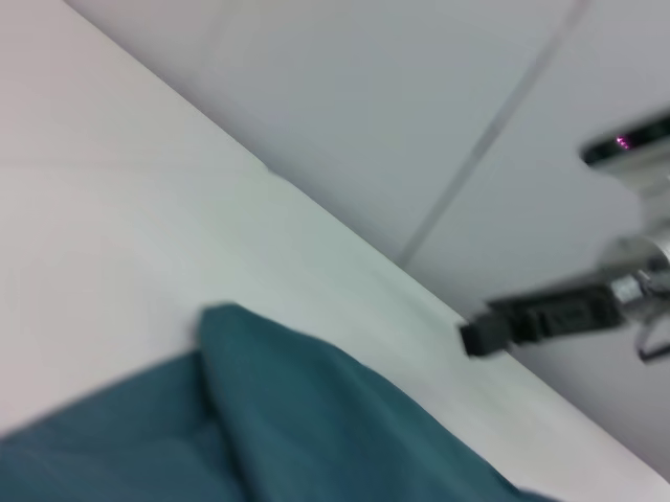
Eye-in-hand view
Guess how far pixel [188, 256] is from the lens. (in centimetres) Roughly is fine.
Pixel [188, 256] sits about 49 centimetres away.
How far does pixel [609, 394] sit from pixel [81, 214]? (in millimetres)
609 millimetres
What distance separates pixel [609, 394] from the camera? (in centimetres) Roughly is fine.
Depth: 74 centimetres.
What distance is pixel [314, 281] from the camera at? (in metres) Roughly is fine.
Looks like 0.59 metres.
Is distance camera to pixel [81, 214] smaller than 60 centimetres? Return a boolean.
True
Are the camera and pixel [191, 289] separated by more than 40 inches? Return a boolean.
False
